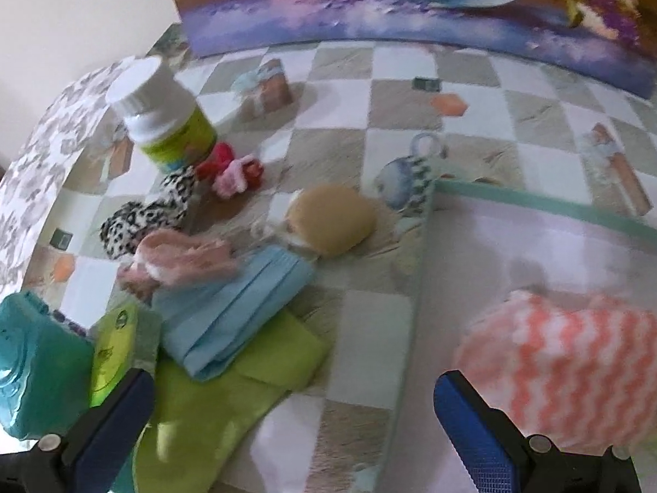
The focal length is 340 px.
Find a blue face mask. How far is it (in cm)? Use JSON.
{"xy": [213, 320], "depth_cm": 17.0}
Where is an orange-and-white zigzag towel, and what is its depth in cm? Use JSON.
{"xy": [532, 354], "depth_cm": 11.9}
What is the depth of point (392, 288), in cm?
19.3
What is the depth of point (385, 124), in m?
0.24
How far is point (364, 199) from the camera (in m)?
0.20
